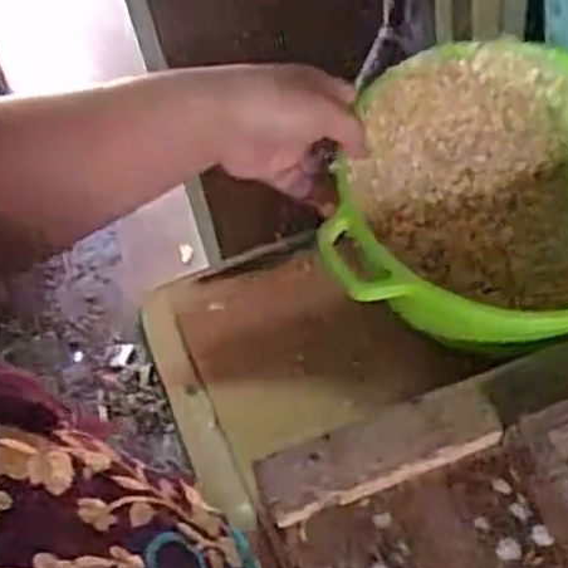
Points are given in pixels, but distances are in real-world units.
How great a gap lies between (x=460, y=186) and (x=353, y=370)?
0.532 feet

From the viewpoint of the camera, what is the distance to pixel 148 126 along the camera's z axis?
493 mm

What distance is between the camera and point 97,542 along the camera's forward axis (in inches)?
9.38

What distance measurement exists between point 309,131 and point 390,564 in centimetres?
24.5

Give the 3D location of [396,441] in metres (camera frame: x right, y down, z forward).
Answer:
(0.060, 0.083, 0.476)

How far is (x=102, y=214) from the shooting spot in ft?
1.67

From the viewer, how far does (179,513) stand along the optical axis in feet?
0.90

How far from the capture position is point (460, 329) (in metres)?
0.53

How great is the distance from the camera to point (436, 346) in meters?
0.56

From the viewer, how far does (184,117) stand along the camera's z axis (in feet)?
1.64

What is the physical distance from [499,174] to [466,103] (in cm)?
5.6

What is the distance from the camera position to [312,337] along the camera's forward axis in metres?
0.59

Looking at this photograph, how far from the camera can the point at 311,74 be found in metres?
0.53

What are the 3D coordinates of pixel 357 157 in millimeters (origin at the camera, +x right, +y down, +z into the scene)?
(45, -76, 554)

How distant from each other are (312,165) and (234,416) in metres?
0.16

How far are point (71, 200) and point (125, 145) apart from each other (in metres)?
0.04

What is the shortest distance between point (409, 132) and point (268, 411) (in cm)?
21.3

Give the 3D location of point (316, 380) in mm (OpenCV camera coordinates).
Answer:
(21, 61, 576)
